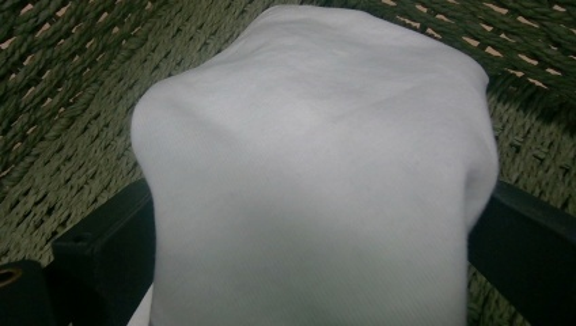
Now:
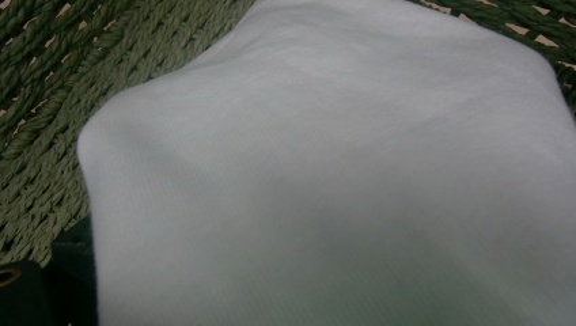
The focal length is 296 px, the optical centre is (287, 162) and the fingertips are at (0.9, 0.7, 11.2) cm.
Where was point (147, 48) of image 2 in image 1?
[167, 50]
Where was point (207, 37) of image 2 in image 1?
[218, 42]
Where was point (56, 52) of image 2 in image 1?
[94, 51]
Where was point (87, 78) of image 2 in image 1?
[116, 74]
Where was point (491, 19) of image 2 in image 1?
[450, 33]
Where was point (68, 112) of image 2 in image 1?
[100, 102]
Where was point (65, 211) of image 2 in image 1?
[98, 183]
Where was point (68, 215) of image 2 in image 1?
[101, 186]
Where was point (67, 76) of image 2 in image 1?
[100, 72]
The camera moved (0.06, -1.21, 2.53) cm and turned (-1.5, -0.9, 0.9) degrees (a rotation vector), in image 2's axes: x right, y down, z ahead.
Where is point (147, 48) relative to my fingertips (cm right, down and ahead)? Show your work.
Same point in image 1: (167, 50)
Lens distortion: small
Corrected for the turn = (167, 50) rotated by (1.5, 0.9, -0.9) degrees = (169, 44)
Parallax in x = 169 - 147 = 22 px
Pixels from centre = 169 - 287 = -118 px
Depth = (focal length * move right - pixels from centre * move ahead) / parallax = (296 * 0.06 - (-118) * 2.53) / 22 = (17.76 - (-298.54)) / 22 = 316.3 / 22 = 14.4 cm
Right of the camera = (x - centre x) * depth / focal length = (147 - 287) * 14.4 / 296 = -6.8 cm
Down from the camera = (y - centre y) * depth / focal length = (48 - 162) * 14.4 / 296 = -5.5 cm
From the fingertips = (right, down, depth) - fingertips = (-6.8, -5.5, 14.4) - (0.9, 0.7, 11.2) = (-7.7, -6.2, 3.2) cm
Between the fingers? no
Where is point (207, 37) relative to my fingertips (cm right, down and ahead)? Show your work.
Same point in image 1: (218, 42)
Lens distortion: small
Corrected for the turn = (218, 42) rotated by (1.5, 0.9, -0.9) degrees = (220, 34)
Parallax in x = 220 - 207 = 13 px
Pixels from centre = 220 - 287 = -67 px
Depth = (focal length * move right - pixels from centre * move ahead) / parallax = (296 * 0.06 - (-67) * 2.53) / 13 = (17.76 - (-169.51)) / 13 = 187.27 / 13 = 14.4 cm
Right of the camera = (x - centre x) * depth / focal length = (207 - 287) * 14.4 / 296 = -3.9 cm
Down from the camera = (y - centre y) * depth / focal length = (37 - 162) * 14.4 / 296 = -6.1 cm
From the fingertips = (right, down, depth) - fingertips = (-3.9, -6.1, 14.4) - (0.9, 0.7, 11.2) = (-4.8, -6.8, 3.2) cm
Between the fingers? no
